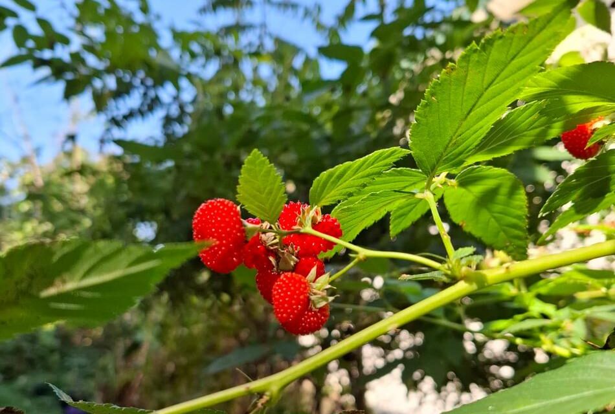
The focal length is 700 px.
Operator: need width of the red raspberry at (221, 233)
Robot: 0.5 in
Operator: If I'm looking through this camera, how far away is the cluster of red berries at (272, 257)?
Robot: 7.5 in
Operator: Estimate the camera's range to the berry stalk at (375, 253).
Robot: 6.8 in
